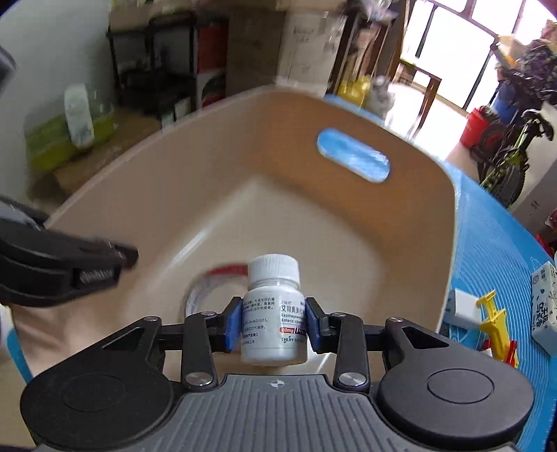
Is the small white bottle at (273, 305) more than 2 centimeters in width?
Answer: yes
